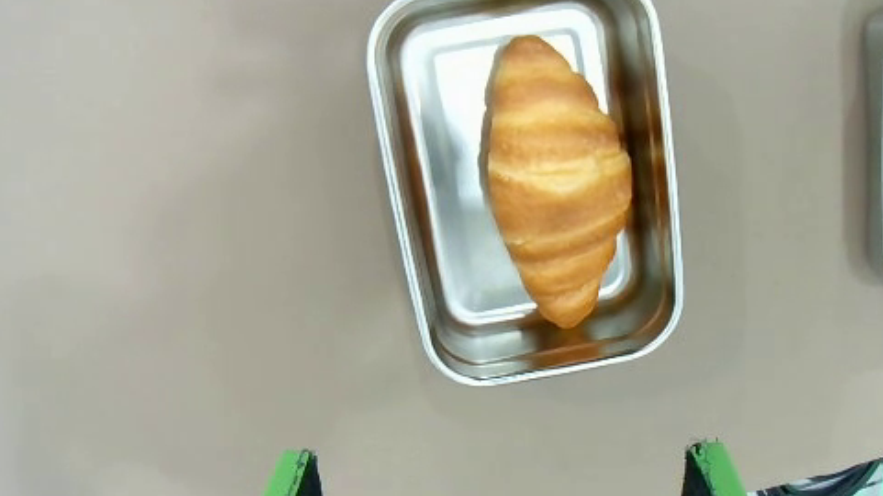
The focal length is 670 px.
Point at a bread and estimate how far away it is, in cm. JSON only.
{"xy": [557, 164], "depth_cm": 29.3}
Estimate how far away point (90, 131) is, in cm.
31.5
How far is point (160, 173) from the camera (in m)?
0.327
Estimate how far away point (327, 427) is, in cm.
38.3
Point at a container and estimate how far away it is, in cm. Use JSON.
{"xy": [434, 45], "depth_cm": 31.6}
